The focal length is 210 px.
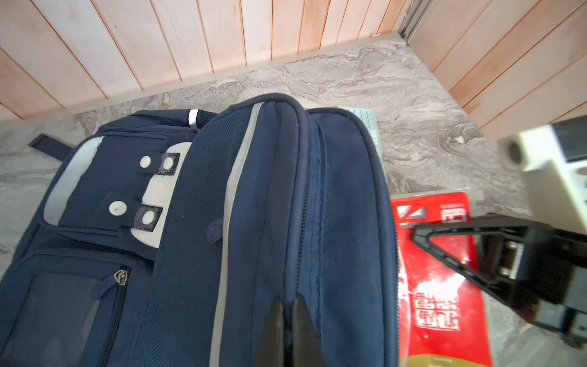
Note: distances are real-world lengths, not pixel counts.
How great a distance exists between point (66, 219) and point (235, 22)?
39.8 cm

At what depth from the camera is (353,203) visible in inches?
4.34

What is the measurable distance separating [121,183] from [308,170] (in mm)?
276

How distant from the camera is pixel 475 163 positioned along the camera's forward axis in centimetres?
43.3

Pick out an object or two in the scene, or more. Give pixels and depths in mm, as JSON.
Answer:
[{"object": "red foil packet", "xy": [438, 286], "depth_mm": 227}]

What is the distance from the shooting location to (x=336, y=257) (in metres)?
0.100

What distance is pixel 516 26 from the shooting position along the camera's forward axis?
1.385 ft

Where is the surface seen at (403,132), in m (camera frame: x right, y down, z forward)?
(0.246, -0.110, 0.437)

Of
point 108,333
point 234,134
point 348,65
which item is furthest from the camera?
point 348,65

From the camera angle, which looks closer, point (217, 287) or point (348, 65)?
point (217, 287)

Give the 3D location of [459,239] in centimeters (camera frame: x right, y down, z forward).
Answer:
(17.9, 5.0, 21.4)

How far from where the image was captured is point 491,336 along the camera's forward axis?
1.025 feet

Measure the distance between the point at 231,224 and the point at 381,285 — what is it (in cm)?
8.6

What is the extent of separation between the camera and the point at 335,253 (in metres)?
0.101

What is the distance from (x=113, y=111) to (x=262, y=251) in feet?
1.419

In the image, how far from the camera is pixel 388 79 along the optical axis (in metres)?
0.491

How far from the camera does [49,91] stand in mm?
342

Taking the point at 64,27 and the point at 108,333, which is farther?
the point at 64,27
